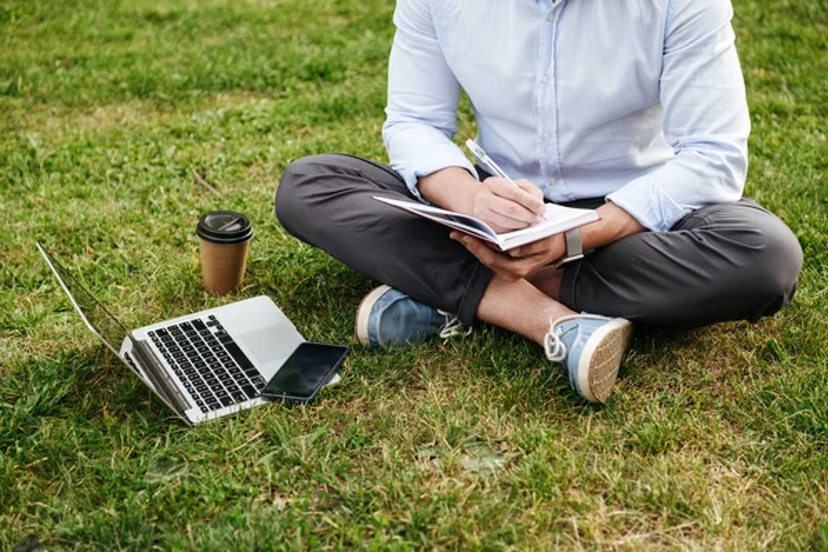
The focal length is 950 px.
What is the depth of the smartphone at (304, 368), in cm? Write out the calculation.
Edges: (261, 396), (348, 348)
Physical span parallel to the image plane ≈ 30.1 cm
Span in the image = √((348 - 261)² + (396 - 348)²) = 99 px
Distance from the camera = focal length · physical span / span in the image = 950 · 30.1 / 99 = 288.8 cm
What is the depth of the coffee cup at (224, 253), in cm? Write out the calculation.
Edges: (224, 210), (224, 295)
Physical span parallel to the image plane ≈ 29.9 cm
Span in the image = 295 - 210 = 85 px
Distance from the camera = focal length · physical span / span in the image = 950 · 29.9 / 85 = 334.2 cm
